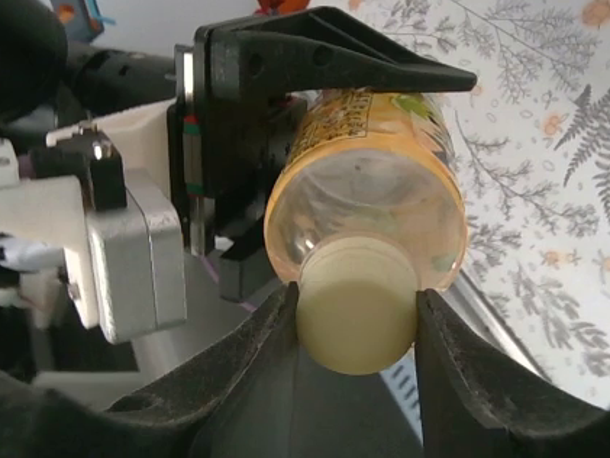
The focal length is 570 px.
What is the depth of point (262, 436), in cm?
8.7
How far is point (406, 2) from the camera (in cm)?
53.6
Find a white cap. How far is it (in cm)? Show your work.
Pixel: (358, 283)
Edges: (354, 374), (359, 237)
Size in the image = √((359 − 354)² + (374 − 237)²) = 137 px
Actual size ≈ 3.5 cm
Depth = focal length × actual size ÷ size in the image = 570 × 3.5 ÷ 137 = 14.6 cm
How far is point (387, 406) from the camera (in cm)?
51.7
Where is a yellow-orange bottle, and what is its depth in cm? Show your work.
Pixel: (349, 197)
Edges: (265, 231), (467, 231)
Size in the image = 467 − 265 = 202 px
Actual size ≈ 6.2 cm
Depth = focal length × actual size ÷ size in the image = 570 × 6.2 ÷ 202 = 17.5 cm
